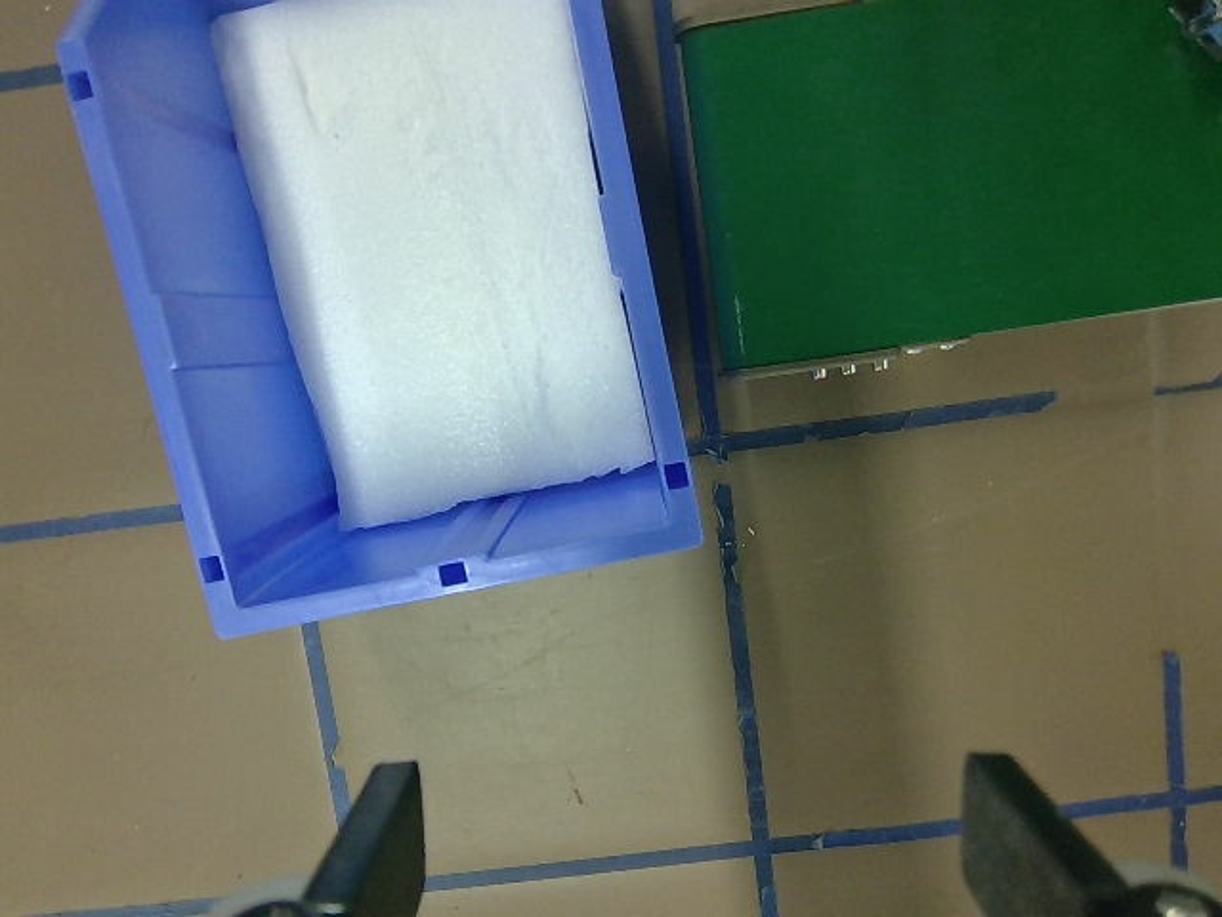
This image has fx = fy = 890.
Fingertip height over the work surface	33.0 cm
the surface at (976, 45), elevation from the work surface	7.1 cm
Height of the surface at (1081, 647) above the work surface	0.0 cm
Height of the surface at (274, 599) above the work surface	13.5 cm
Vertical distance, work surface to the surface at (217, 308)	9.2 cm
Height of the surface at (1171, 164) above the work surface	7.1 cm
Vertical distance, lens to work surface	48.0 cm
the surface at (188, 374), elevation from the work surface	12.8 cm
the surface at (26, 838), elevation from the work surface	0.0 cm
